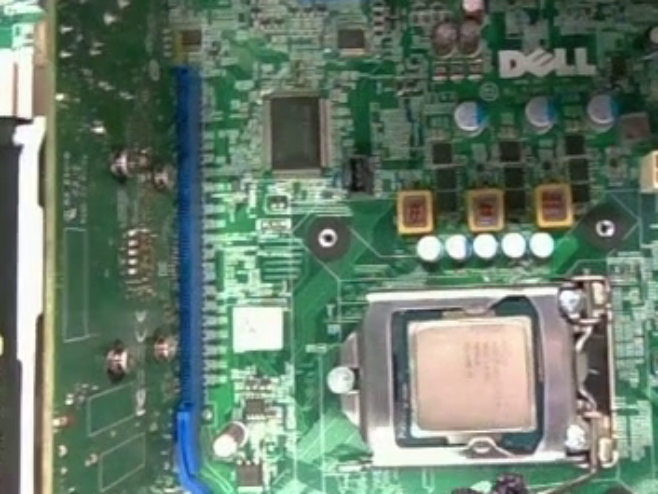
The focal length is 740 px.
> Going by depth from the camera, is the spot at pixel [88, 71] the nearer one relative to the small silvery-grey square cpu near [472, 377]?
yes
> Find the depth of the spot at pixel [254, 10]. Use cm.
20.8 cm or so.
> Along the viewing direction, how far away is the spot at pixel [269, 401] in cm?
Around 20.4 cm.
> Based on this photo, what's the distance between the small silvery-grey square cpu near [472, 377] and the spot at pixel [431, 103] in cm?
My estimate is 7.5 cm.
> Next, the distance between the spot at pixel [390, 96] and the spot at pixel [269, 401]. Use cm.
I'd say 8.9 cm.
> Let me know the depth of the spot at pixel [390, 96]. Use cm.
Close to 20.2 cm.
